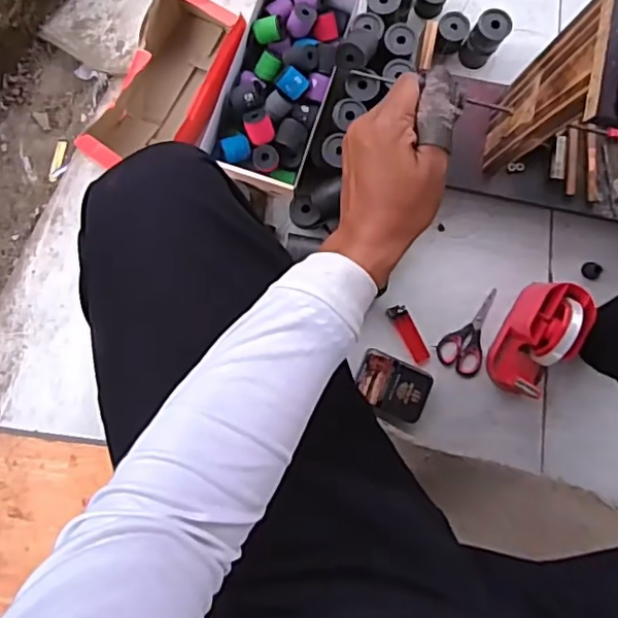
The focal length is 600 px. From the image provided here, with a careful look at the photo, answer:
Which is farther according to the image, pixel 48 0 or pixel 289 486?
pixel 48 0

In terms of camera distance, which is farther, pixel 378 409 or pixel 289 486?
pixel 378 409

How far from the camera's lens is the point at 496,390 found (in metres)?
0.842

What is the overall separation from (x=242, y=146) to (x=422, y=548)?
0.495 meters

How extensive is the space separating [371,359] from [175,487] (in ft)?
1.508

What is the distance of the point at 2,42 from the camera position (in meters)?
0.785

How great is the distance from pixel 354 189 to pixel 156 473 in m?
0.242

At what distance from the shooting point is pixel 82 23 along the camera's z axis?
831mm

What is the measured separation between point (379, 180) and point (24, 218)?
631 mm

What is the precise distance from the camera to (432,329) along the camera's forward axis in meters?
0.837

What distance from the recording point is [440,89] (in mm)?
441

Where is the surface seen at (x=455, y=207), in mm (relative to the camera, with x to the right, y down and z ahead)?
(206, -150, 847)

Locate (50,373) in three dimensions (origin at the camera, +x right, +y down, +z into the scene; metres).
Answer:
(-0.352, 0.079, 0.836)

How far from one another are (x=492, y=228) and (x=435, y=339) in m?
0.176

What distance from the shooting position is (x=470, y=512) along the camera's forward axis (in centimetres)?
80.0

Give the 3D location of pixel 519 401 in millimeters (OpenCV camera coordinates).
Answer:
(276, 111, 847)

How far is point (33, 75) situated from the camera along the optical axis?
33.70 inches

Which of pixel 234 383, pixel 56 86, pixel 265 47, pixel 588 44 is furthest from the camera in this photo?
pixel 56 86

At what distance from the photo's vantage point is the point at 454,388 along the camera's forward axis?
2.745 feet

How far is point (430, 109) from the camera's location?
0.432m

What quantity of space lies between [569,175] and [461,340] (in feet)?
0.841

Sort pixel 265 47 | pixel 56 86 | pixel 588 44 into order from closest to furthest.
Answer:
pixel 588 44 < pixel 265 47 < pixel 56 86

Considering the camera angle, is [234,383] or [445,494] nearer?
[234,383]
